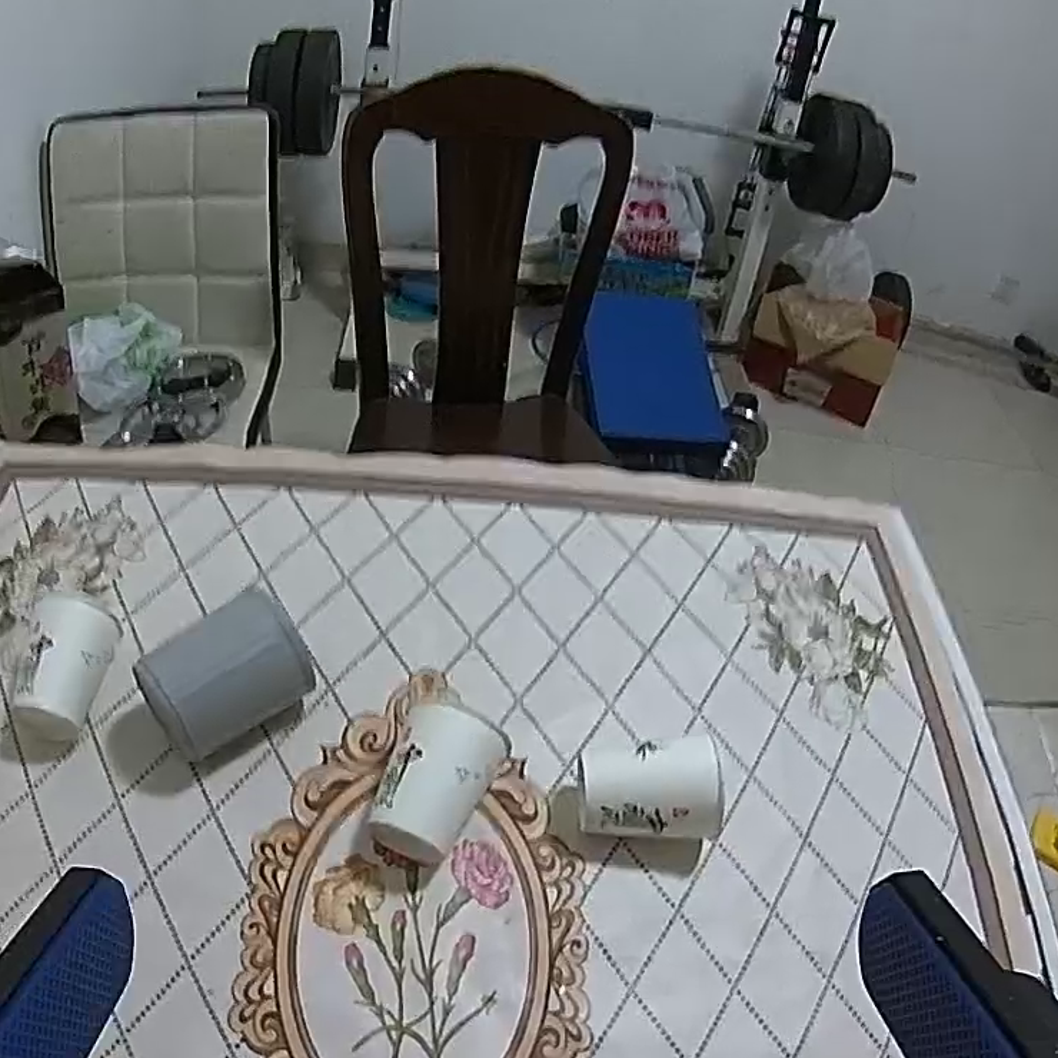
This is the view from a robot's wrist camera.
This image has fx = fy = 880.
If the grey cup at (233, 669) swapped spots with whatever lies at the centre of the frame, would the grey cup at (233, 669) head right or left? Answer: Right
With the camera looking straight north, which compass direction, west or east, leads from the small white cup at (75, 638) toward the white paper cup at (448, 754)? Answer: East
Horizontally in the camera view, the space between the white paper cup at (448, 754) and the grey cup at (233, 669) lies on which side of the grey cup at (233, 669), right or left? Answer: Right
